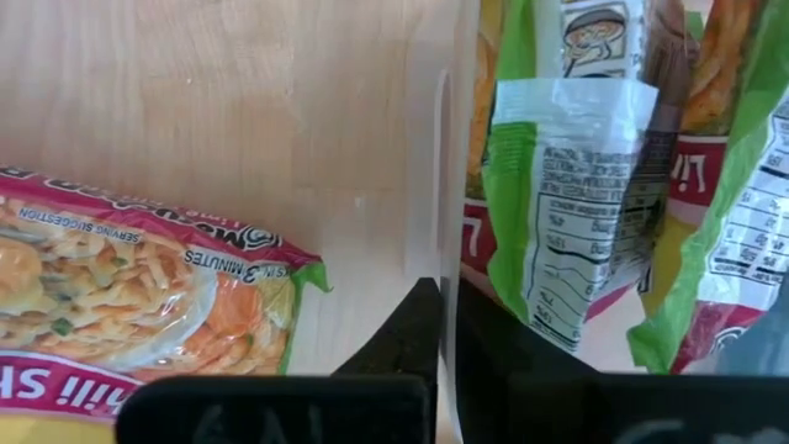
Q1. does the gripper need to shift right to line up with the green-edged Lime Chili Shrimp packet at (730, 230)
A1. yes

